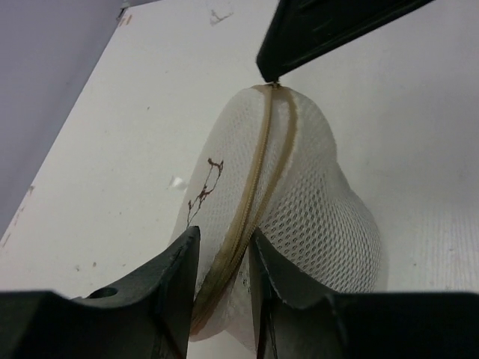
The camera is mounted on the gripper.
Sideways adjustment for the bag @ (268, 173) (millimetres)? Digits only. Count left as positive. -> -20
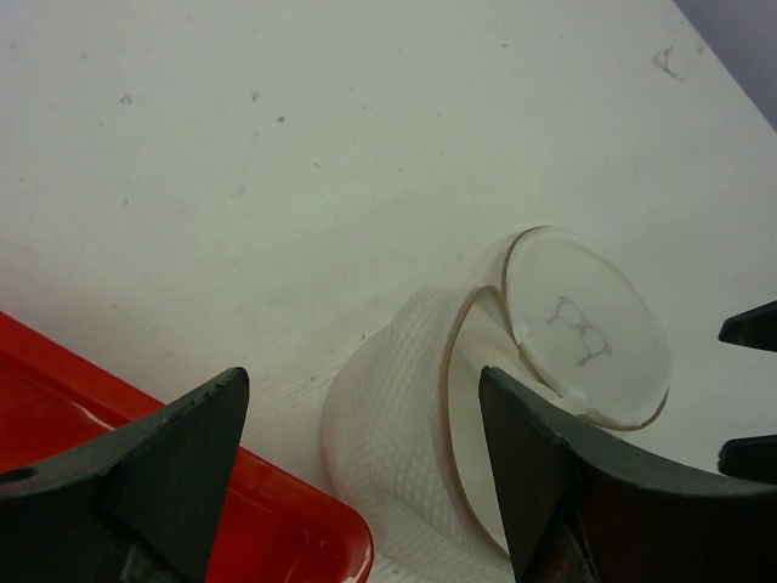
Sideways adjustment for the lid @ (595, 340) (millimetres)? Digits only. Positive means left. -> -163
